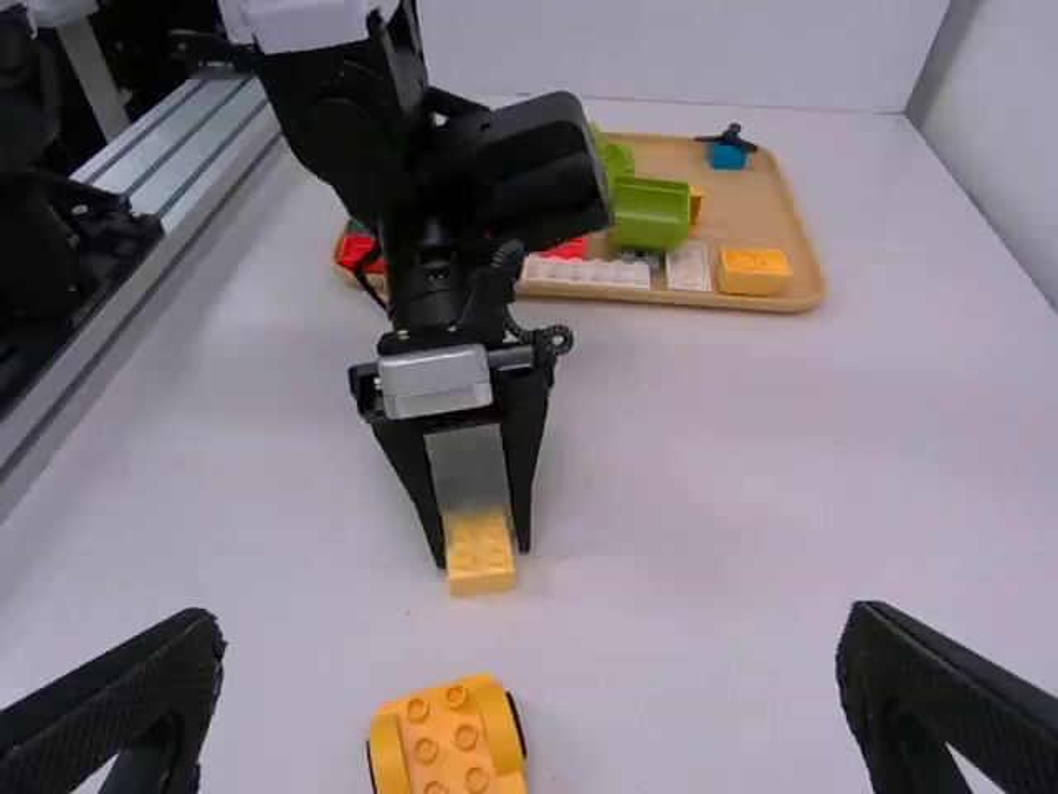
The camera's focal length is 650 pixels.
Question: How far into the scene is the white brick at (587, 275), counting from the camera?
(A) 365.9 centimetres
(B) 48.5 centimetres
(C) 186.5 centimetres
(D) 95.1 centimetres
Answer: B

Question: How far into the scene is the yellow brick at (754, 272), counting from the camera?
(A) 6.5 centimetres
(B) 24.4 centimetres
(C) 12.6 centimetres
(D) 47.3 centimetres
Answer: D

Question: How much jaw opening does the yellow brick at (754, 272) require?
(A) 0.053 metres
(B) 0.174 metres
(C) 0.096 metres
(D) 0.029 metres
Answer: A

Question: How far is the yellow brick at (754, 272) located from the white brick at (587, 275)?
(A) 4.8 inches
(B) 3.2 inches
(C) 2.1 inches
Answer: A

